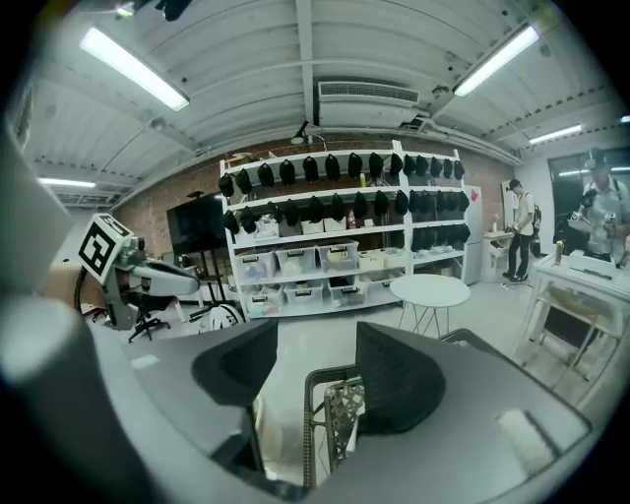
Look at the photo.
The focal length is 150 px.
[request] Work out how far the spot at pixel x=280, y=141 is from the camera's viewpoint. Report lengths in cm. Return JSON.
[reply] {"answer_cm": 188.9}
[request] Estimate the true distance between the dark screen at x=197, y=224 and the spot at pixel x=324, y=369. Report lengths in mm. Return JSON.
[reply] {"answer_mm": 2129}
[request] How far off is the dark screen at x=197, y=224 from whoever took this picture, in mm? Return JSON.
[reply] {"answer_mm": 1613}
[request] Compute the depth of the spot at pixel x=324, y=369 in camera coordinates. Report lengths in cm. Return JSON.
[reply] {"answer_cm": 38.9}
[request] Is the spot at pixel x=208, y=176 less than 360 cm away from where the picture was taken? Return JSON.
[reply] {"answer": true}
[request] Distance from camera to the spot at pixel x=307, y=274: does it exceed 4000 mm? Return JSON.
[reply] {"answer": false}
